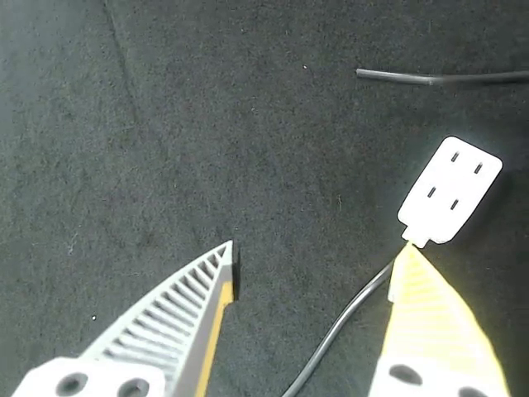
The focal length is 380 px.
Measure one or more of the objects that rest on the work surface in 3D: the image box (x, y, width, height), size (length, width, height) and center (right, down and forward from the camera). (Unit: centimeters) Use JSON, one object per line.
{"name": "white power strip", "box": [398, 136, 105, 112], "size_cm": [5.6, 3.0, 2.3], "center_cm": [9.4, 0.0, 20.4]}

